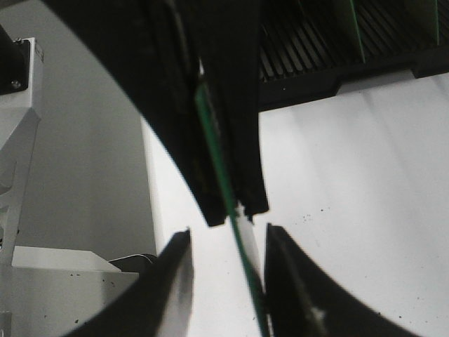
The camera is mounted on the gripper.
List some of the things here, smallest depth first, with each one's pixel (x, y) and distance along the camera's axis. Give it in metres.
- green board: [243, 235], 0.094 m
- green board: [344, 11], 0.334 m
- black slotted rack: [308, 50], 0.343 m

